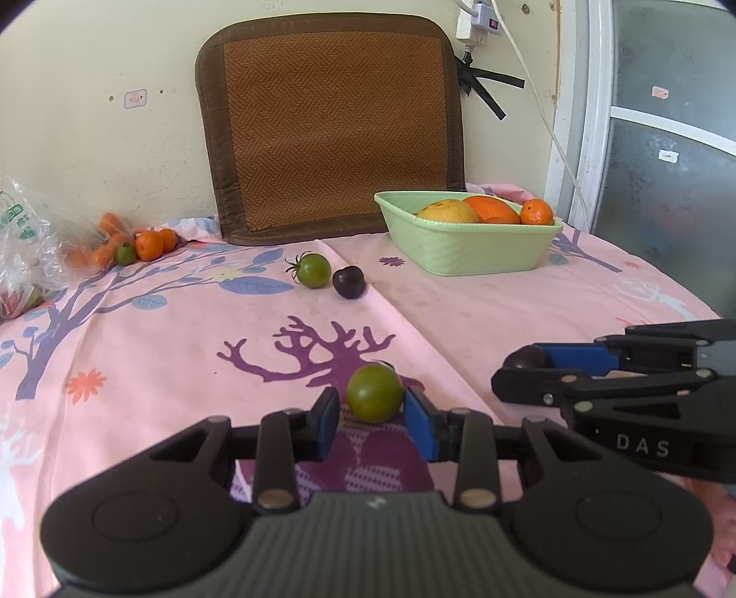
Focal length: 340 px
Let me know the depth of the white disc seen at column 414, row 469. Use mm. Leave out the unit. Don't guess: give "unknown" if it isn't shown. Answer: unknown
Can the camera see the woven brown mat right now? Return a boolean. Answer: True
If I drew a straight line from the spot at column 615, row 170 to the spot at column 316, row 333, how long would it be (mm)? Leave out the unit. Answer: 636
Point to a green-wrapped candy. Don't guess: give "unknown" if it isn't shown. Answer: unknown
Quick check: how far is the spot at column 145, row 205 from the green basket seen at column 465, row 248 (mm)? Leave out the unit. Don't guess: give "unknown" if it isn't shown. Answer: 431
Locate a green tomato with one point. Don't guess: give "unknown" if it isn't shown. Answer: column 374, row 399
